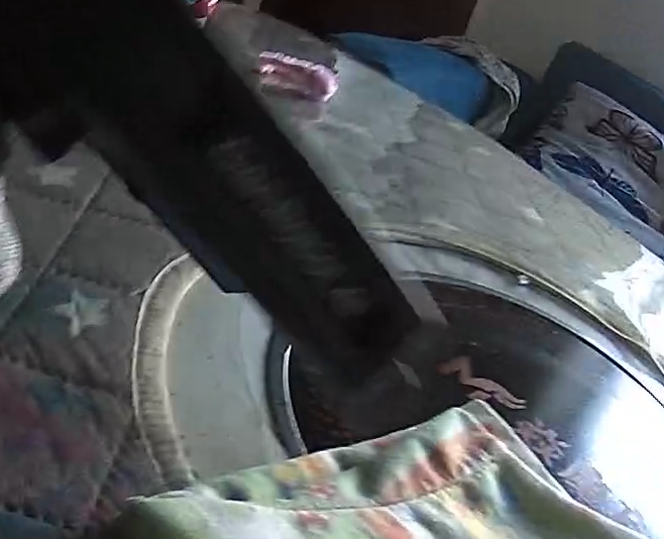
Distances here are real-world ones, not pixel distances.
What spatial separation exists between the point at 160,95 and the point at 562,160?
174.9 centimetres

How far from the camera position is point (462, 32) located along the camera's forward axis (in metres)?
2.258

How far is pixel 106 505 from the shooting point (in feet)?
0.613

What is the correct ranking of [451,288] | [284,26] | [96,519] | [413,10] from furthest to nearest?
[413,10]
[284,26]
[451,288]
[96,519]

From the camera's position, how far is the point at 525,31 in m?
2.122

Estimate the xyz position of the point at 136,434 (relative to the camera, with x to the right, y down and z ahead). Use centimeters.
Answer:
(-5.7, 4.9, 21.3)

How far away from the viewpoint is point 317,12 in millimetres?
2855

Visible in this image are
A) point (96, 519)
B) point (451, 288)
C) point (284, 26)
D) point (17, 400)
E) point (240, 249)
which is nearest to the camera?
point (240, 249)

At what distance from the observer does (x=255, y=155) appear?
0.346 ft

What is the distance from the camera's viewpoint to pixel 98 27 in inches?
3.66

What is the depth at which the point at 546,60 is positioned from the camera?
209.5 centimetres

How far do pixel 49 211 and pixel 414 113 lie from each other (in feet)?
1.370

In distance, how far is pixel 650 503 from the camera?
0.285 m

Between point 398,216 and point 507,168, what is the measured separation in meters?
0.225

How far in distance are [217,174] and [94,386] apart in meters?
0.140

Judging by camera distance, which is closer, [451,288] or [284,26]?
[451,288]

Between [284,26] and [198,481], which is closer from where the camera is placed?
[198,481]

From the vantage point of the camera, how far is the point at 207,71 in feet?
0.321

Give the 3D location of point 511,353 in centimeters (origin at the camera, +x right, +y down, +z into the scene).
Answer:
(8.6, 3.8, 35.1)

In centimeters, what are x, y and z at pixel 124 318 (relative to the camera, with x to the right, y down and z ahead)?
(-7.3, 1.7, 25.8)

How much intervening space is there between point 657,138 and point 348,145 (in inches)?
58.56

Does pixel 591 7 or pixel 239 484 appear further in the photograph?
pixel 591 7

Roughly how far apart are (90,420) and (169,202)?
0.413 ft
